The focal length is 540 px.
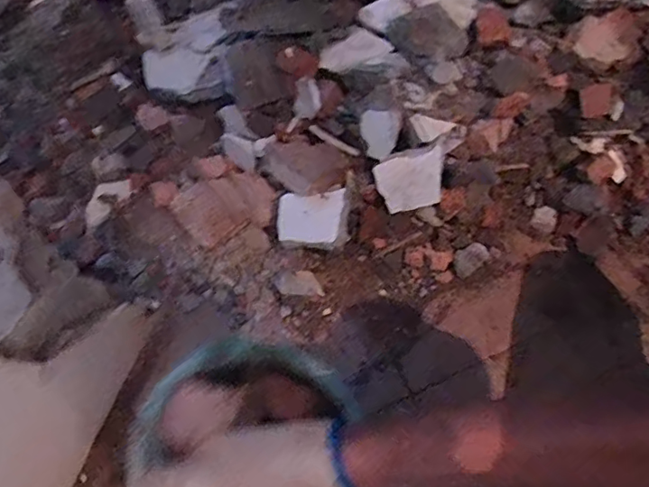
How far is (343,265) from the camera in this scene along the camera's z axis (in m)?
0.814

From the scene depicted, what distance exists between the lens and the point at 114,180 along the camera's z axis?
830 millimetres

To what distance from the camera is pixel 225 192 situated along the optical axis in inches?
29.64

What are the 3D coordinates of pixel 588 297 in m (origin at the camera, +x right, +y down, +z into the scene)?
(0.388, 0.079, 0.801)

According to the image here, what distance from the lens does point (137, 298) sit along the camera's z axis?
720 millimetres

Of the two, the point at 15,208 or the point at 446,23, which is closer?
the point at 15,208

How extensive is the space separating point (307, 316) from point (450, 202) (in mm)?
265

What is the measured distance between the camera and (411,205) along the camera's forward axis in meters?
0.775

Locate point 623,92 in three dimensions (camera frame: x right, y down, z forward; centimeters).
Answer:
(42.4, -21.5, 78.7)

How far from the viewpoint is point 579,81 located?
30.49 inches

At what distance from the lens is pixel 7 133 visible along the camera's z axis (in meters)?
0.877

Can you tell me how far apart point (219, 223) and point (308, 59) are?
0.278 m

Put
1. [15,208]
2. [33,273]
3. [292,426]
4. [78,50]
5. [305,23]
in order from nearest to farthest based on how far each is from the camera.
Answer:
[292,426] < [15,208] < [33,273] < [305,23] < [78,50]

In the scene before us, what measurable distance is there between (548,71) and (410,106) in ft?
0.633

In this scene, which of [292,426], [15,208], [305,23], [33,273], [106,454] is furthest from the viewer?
[305,23]

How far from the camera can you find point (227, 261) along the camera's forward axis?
0.799m

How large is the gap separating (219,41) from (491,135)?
43.4 centimetres

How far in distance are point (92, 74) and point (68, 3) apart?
5.73 inches

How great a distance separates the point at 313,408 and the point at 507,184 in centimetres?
51.8

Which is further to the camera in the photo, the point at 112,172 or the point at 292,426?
the point at 112,172

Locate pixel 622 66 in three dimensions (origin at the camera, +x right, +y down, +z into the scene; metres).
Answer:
(0.409, -0.243, 0.761)

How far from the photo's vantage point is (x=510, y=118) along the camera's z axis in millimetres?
767

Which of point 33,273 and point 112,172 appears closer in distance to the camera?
point 33,273
